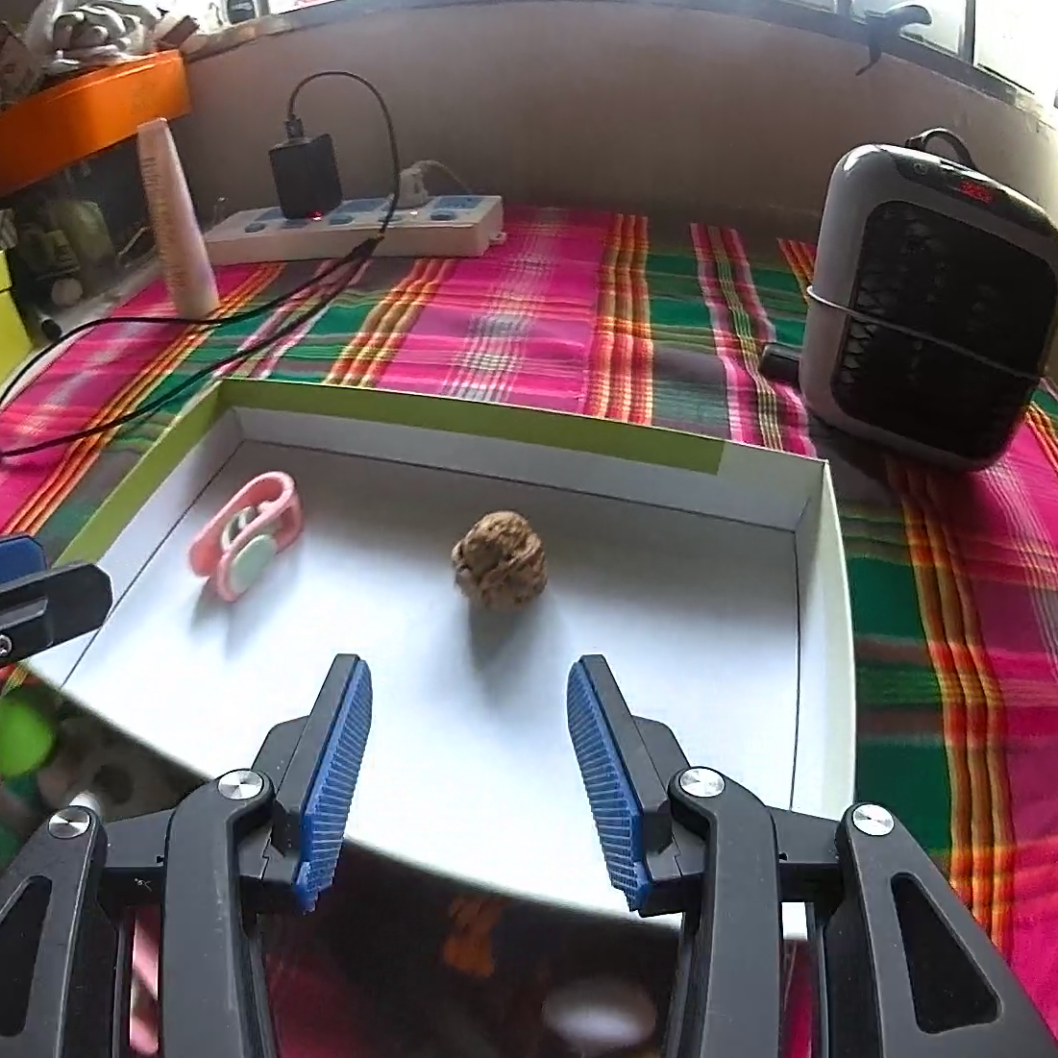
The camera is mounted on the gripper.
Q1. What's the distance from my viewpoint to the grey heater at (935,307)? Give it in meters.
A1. About 0.164 m.

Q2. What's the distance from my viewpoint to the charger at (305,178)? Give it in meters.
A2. About 0.396 m.

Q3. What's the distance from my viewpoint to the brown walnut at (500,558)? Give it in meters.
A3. About 0.168 m.

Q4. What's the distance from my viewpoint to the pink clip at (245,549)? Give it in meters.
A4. About 0.193 m.

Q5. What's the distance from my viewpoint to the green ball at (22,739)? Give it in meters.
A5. About 0.132 m.

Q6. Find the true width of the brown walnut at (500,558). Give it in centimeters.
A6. The brown walnut at (500,558): about 2.7 cm.

